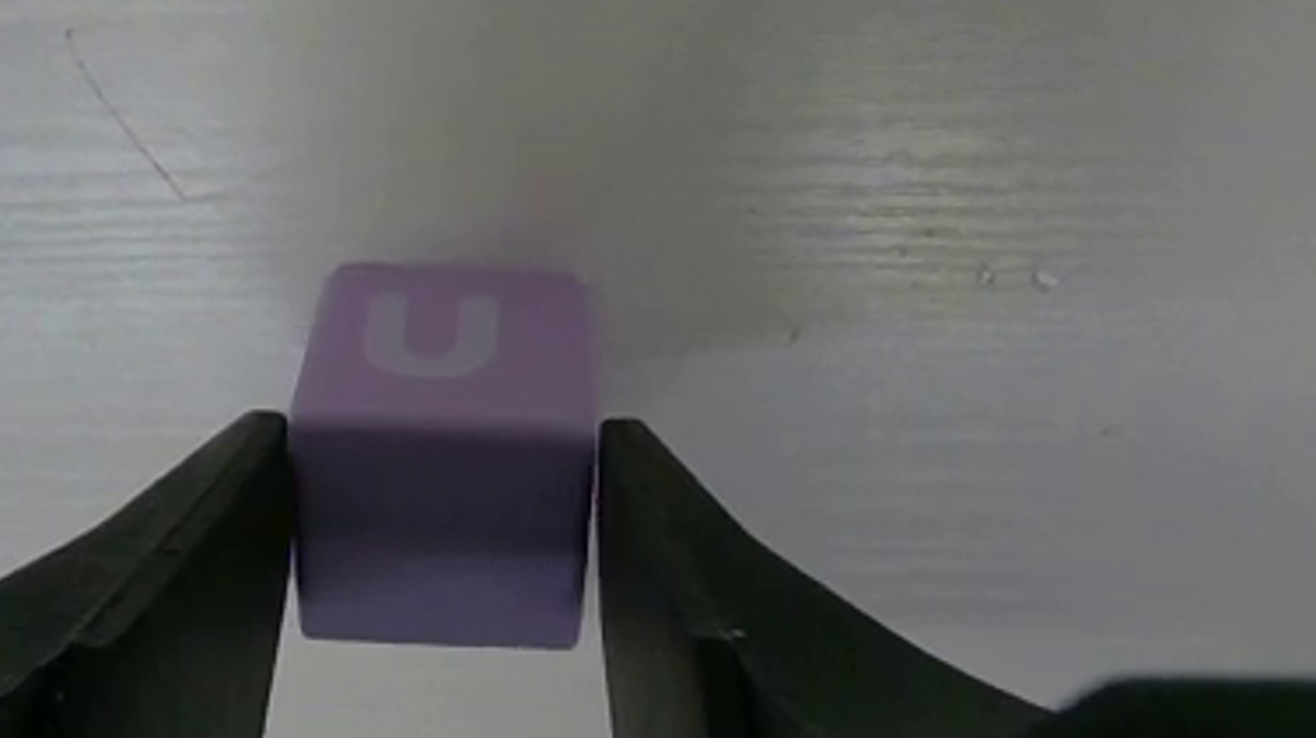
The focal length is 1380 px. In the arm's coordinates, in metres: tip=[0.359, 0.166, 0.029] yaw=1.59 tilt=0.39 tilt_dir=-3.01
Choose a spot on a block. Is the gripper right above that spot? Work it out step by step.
Block: pixel (442, 407)
Where the gripper would land: (439, 449)
Offset right in the image ≈ 0.002 m
Offset up in the image ≈ 0.013 m
Image right, in the arm's axes = (cos(yaw), sin(yaw)) = (cos(1.59), sin(1.59)) = (-0.019, 1.000)
Image up, in the arm's axes = (-sin(yaw), cos(yaw)) = (-1.000, -0.019)
Move = offset right × image right + offset up × image up = 0.002 × (-0.019, 1.000) + 0.013 × (-1.000, -0.019) = (-0.013, 0.002) m
New position = tip + move = (0.359, 0.166) + (-0.013, 0.002) = (0.346, 0.168) m
Distance to move = √((-0.013)² + 0.002²) = 0.013 m
Lined up (within 0.02 m)? 0.013 < 0.02, so yes
